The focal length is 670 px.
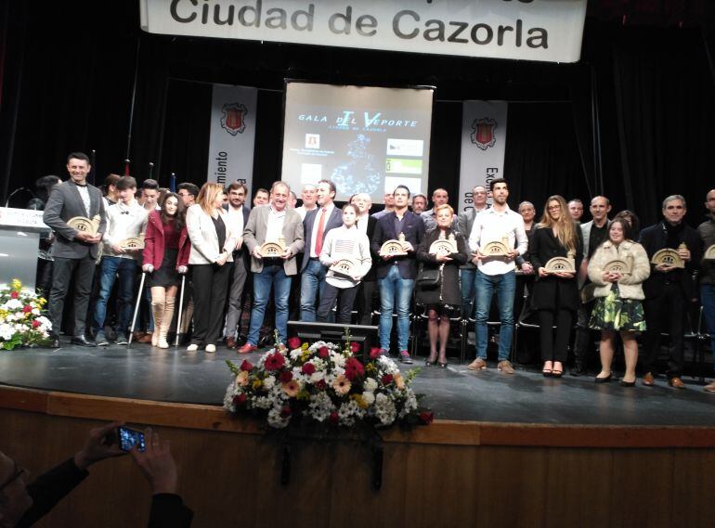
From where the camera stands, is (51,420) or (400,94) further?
(400,94)

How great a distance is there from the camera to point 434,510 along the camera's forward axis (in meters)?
3.46

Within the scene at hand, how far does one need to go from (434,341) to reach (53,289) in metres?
3.53

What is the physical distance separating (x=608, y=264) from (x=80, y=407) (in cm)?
430

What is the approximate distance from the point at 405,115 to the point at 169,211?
4259 millimetres

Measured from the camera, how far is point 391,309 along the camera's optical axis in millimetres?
6434

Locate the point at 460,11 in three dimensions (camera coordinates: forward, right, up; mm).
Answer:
(7680, 1168, 2875)

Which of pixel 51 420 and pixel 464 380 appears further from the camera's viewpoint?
pixel 464 380

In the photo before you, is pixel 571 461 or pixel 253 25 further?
pixel 253 25

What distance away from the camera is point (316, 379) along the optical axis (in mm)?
3430

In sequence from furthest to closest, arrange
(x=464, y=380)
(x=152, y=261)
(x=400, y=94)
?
(x=400, y=94), (x=152, y=261), (x=464, y=380)

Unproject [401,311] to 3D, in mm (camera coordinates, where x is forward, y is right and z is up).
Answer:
(6387, 418, -448)

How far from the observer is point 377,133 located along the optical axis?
9.71m

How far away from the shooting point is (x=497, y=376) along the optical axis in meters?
5.75

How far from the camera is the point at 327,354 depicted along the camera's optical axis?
11.7ft

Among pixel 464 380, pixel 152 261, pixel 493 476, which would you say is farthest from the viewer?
pixel 152 261

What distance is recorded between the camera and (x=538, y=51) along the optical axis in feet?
25.0

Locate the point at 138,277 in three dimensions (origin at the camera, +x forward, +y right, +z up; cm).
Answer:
(711, -231, -15)

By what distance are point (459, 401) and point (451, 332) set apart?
3.53m

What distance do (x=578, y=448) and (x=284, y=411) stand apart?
5.08 feet

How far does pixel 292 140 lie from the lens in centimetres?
970

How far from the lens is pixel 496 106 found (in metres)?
10.8

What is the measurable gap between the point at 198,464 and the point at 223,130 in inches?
322
